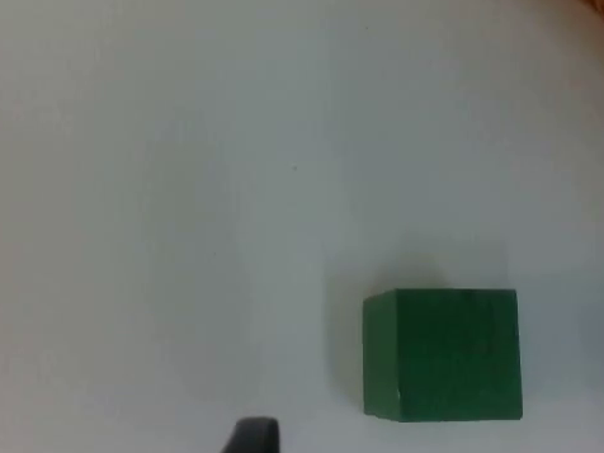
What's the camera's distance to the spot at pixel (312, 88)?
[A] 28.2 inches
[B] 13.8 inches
B
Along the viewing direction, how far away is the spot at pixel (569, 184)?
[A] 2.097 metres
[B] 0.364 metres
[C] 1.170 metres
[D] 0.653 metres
B
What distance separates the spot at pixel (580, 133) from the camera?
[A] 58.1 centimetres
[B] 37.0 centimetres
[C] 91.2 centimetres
B
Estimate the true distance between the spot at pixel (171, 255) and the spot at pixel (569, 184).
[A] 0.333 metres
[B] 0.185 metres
B
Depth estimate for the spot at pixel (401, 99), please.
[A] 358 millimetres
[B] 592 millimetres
A
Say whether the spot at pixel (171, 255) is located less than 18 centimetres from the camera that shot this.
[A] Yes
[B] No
B
